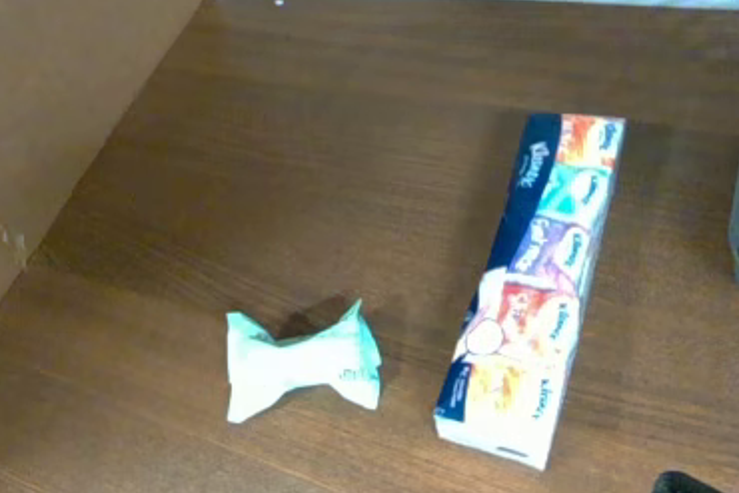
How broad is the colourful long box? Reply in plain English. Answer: About 7 cm across.
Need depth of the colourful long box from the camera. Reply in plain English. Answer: Around 41 cm.
